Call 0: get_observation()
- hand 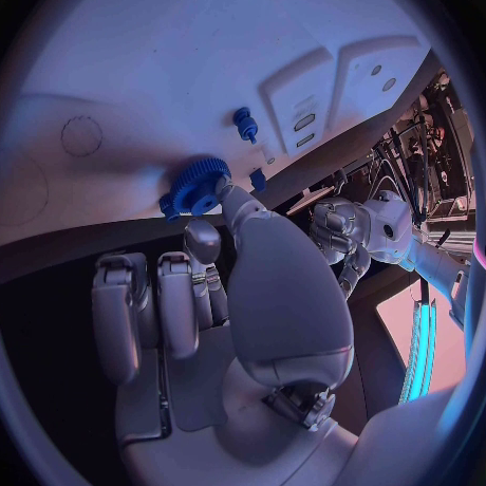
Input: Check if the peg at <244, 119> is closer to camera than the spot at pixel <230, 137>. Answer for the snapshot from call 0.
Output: Yes.
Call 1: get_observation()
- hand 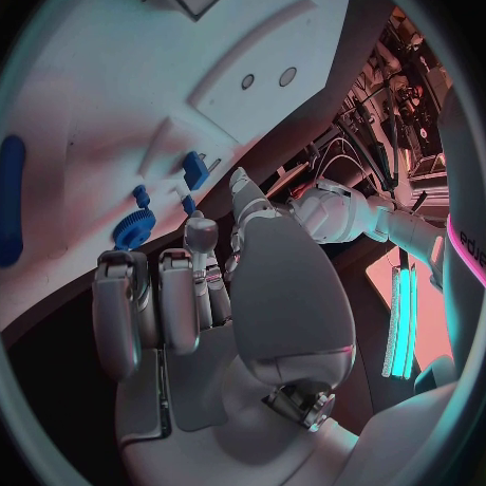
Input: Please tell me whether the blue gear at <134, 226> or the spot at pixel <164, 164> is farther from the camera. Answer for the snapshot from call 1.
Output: The blue gear at <134, 226>.
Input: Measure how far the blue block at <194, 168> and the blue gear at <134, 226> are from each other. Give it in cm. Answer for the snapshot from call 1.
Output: Around 9.7 centimeters.
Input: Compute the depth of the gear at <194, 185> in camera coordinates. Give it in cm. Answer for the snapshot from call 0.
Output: Around 11.8 centimeters.
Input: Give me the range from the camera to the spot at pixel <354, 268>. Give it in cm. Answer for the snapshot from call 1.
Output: Around 224.1 centimeters.
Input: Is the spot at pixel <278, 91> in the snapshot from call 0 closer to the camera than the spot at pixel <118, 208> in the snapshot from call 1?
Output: Yes.
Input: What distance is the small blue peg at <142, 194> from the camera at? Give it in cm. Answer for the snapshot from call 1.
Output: Around 11.3 centimeters.
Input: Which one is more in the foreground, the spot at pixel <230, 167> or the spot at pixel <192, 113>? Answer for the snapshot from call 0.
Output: The spot at pixel <192, 113>.
